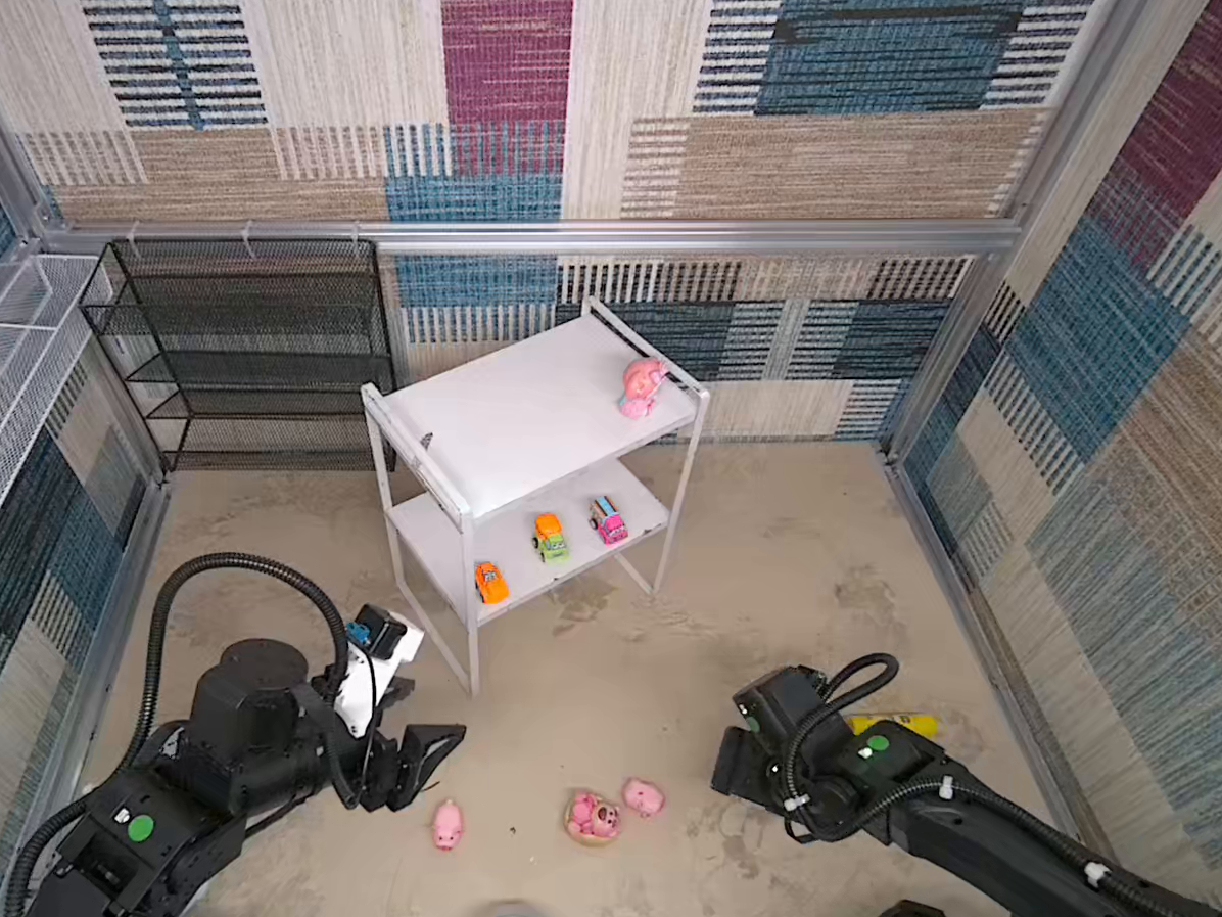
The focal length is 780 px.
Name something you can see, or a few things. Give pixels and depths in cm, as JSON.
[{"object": "green toy car", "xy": [549, 538], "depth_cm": 88.2}, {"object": "pink bear donut toy", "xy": [592, 820], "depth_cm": 83.7}, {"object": "pink toy truck", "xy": [612, 530], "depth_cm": 89.8}, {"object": "black wire rack", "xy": [234, 352], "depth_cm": 112.0}]
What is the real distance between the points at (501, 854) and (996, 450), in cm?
82.7
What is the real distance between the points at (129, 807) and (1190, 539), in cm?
94.0
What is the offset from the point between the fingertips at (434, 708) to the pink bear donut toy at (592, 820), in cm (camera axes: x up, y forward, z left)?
-15.8, 16.1, -15.7
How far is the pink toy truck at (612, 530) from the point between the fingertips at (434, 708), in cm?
32.9
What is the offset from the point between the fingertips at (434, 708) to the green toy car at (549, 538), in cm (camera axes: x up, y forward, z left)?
14.6, 20.6, -11.3
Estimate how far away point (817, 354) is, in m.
1.147
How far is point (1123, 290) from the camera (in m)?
0.812
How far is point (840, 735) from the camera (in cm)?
65.2
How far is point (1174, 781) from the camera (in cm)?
77.1
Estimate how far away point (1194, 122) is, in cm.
72.8
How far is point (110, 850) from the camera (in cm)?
45.9
